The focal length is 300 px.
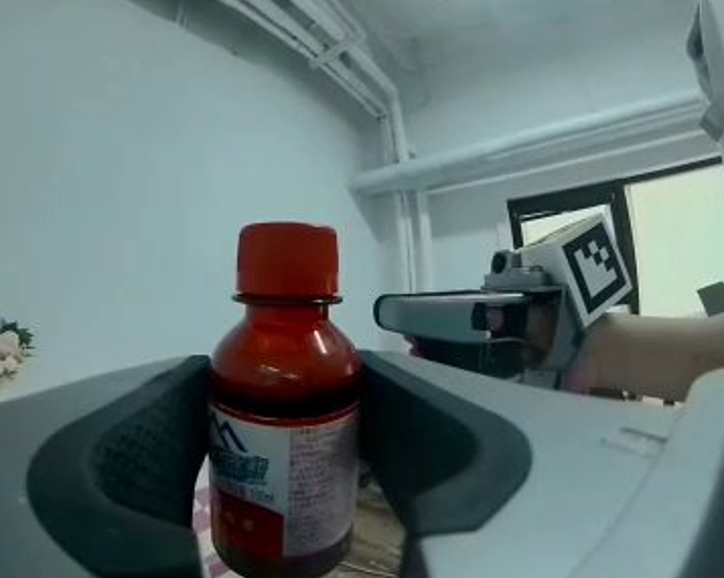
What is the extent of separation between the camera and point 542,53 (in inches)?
79.94

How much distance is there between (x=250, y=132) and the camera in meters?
1.520

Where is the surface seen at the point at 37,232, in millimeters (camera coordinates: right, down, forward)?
(-1057, -117, 656)

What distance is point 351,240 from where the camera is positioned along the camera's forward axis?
2.510 metres

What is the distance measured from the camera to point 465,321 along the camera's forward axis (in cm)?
20.6

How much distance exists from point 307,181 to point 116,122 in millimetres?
1306

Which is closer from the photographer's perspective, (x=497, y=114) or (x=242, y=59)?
(x=242, y=59)

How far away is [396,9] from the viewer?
1.894 m

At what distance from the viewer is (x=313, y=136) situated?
2.076 metres

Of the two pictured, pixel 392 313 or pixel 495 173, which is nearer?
pixel 392 313

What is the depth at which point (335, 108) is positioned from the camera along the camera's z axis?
2391 millimetres

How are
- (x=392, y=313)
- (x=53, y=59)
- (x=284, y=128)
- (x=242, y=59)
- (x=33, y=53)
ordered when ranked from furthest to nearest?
(x=284, y=128), (x=242, y=59), (x=53, y=59), (x=33, y=53), (x=392, y=313)

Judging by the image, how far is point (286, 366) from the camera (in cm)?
8.5

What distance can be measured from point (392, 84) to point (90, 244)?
7.896 ft

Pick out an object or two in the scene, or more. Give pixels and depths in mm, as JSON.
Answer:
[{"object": "bottle", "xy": [282, 416], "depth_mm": 84}]

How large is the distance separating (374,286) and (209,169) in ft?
6.052

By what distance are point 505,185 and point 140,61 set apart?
9.016 feet

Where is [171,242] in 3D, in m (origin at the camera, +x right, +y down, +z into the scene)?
(-0.805, -0.168, 1.133)
